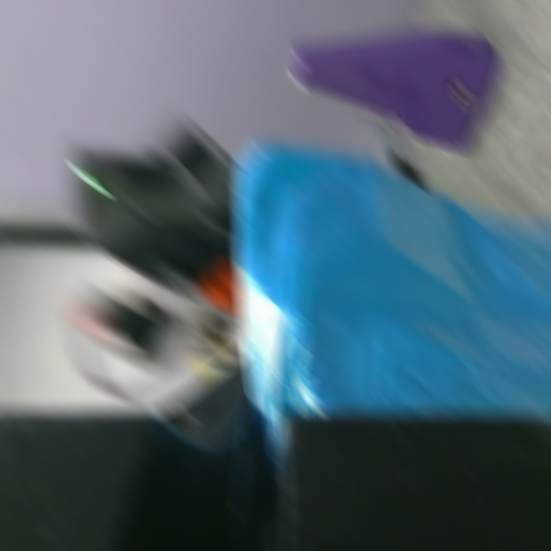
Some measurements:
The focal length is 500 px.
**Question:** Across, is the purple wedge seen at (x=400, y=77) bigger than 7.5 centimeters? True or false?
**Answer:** true

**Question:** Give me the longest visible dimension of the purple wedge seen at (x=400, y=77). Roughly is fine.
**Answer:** 20 centimeters

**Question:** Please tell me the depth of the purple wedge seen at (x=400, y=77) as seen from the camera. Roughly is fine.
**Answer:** 51 centimeters

